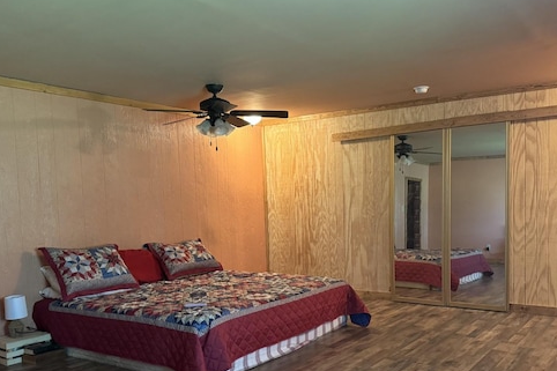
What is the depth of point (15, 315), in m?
4.121
